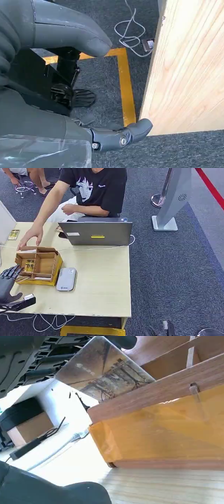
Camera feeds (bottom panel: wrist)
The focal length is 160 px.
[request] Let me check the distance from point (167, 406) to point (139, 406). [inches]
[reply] 0.7
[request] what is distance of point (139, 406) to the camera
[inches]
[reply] 4.3
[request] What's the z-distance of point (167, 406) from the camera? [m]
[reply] 0.099
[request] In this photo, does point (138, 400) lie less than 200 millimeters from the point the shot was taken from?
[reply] yep
